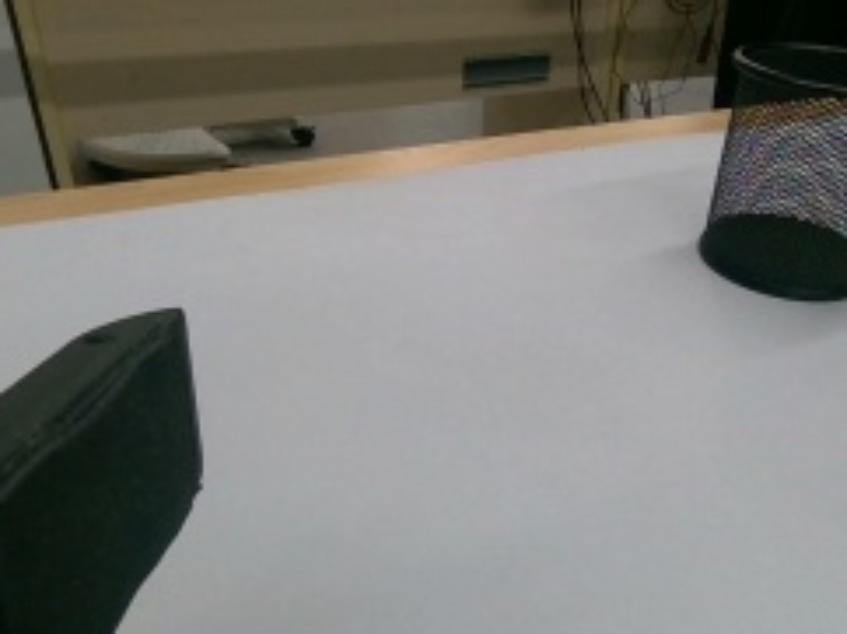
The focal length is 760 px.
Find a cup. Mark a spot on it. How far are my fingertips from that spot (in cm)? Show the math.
Where the fingertips would meet: pixel (534, 341), depth: about 11.4 cm
Cup: pixel (831, 103), depth: about 30.7 cm
Ahead = object depth - fingertip depth = 30.7 - 11.4 = 19.3 cm
Right of the fingertips: about 13.7 cm
Down from the fingertips: about -8.4 cm
Straight-line distance = sqrt(ahead^2 + right^2 + down^2) = sqrt(19.3^2 + 13.7^2 + (-8.4)^2) = 25.1 cm
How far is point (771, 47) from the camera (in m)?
0.36
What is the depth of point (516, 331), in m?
0.32
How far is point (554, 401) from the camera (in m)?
0.28
